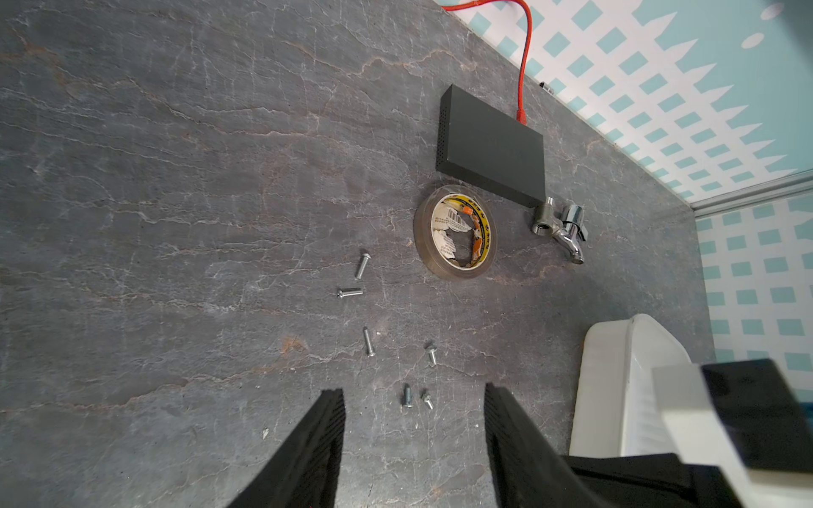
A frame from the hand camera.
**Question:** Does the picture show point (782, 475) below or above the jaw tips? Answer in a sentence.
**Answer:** Point (782, 475) appears below the jaw tips in the picture.

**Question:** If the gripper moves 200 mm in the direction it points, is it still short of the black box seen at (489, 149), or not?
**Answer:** Yes

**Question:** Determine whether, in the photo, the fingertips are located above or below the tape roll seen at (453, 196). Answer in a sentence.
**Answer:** In the photo, the fingertips are below the tape roll seen at (453, 196).

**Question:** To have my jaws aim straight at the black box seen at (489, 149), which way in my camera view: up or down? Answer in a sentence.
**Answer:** The gripper should go up.

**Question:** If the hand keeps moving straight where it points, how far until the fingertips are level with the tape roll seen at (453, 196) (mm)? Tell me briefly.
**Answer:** Roughly 243 mm ahead of the tips.

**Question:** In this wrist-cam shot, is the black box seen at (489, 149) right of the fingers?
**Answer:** Yes

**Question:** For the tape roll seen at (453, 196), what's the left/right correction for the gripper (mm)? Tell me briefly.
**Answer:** Maybe 48 mm to the right.

